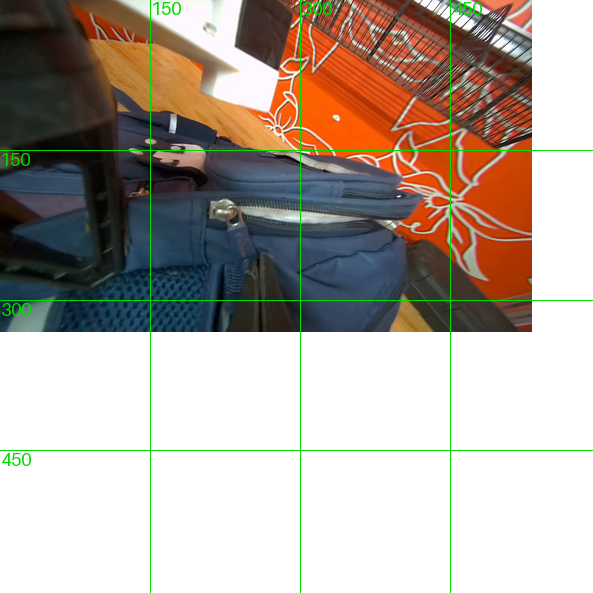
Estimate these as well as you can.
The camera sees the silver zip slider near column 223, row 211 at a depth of 119 millimetres.
